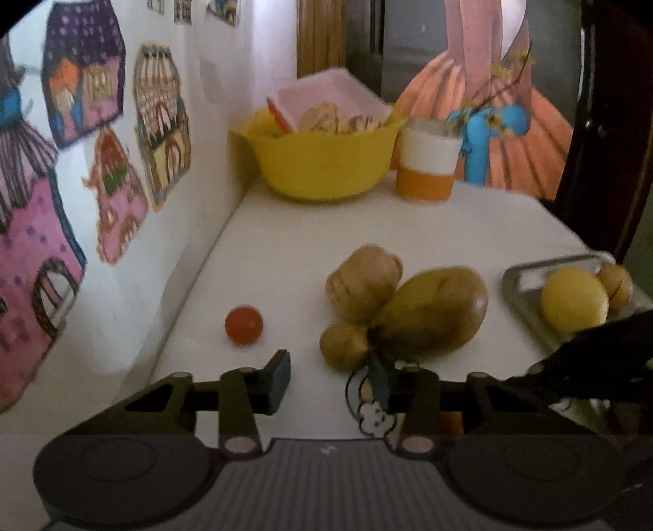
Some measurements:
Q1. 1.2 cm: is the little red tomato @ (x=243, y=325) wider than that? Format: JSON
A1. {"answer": true}

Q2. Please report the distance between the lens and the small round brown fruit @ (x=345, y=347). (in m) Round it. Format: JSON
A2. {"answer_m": 0.16}

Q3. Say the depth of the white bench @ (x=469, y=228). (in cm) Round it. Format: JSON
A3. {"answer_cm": 32}

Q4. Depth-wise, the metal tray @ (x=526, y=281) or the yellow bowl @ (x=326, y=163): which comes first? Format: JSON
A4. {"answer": "metal tray"}

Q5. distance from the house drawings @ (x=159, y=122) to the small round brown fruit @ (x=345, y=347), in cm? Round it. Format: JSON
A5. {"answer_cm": 17}

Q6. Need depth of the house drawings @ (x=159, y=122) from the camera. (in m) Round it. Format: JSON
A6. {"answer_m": 0.14}

